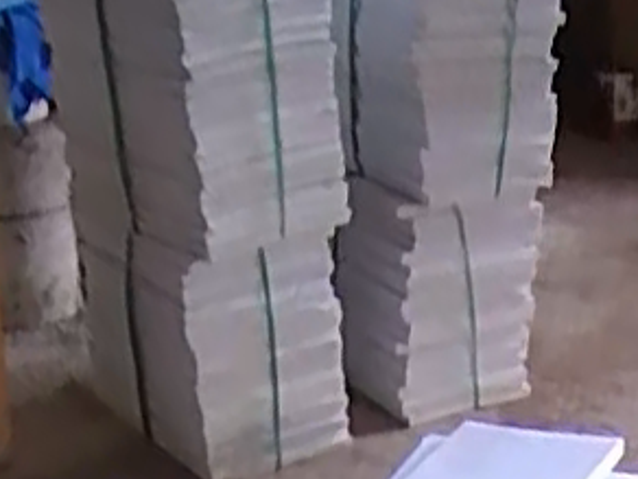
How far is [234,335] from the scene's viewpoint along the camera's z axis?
122.7 centimetres

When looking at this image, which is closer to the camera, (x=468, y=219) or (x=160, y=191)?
(x=160, y=191)

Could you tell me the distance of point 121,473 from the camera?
4.861 feet

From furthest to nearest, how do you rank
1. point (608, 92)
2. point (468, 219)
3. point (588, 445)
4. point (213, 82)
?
point (608, 92) → point (468, 219) → point (213, 82) → point (588, 445)

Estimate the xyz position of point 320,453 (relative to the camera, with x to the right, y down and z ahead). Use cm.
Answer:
(0.1, 21.2, 130.2)

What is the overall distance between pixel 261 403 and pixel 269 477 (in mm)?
75

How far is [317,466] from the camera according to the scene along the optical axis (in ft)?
4.22

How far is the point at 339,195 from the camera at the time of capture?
1.27 m

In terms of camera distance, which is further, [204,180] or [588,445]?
[204,180]

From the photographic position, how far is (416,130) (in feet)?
4.36

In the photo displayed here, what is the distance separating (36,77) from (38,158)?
10.2 centimetres

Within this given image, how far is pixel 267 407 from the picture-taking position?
4.179 feet

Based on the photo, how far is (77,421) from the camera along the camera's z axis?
1550mm

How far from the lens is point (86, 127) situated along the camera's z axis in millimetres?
1357

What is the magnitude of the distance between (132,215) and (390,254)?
0.27 m

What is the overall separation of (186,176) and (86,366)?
0.40 m

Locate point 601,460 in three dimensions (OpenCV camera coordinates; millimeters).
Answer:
(211, 165, 968)

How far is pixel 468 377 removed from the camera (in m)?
1.34

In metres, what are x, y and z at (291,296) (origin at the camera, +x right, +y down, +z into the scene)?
(-0.026, 0.054, 1.254)

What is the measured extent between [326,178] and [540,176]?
0.23m

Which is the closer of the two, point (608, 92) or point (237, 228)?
point (237, 228)

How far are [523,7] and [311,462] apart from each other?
50.6 centimetres

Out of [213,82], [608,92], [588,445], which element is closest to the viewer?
[588,445]
